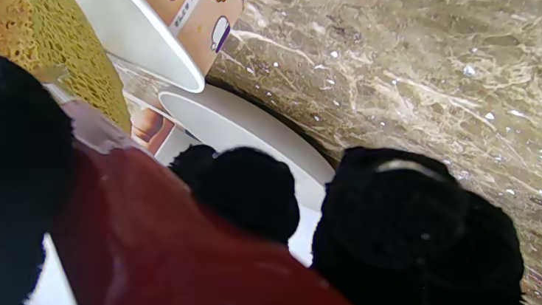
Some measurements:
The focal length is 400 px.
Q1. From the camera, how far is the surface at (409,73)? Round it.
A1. Approximately 22 cm

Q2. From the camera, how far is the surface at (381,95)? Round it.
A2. Approximately 25 cm

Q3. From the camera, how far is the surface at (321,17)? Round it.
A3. Approximately 22 cm

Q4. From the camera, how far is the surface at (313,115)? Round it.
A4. Approximately 33 cm

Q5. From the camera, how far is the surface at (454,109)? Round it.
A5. Approximately 22 cm

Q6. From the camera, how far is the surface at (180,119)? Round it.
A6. Approximately 51 cm

